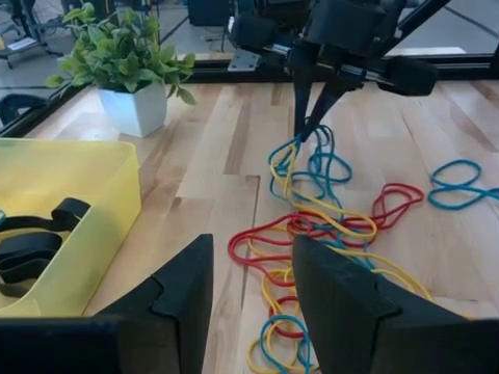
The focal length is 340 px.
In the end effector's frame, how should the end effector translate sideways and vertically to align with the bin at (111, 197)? Left by 10.2 centimeters / down by 4.5 centimeters
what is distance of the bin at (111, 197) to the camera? Roughly 27.7 centimeters
